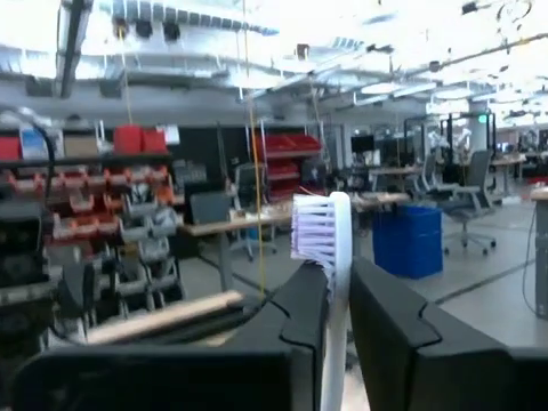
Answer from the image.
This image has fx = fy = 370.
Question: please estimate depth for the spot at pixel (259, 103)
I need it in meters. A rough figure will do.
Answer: About 5.1 m.

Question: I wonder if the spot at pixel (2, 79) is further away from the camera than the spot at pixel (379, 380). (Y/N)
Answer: Y.

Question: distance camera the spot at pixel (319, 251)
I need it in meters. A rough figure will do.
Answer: About 0.1 m.

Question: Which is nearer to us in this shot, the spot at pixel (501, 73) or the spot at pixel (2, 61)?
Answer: The spot at pixel (2, 61).

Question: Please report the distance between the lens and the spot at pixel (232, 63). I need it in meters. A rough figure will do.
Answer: About 4.7 m.

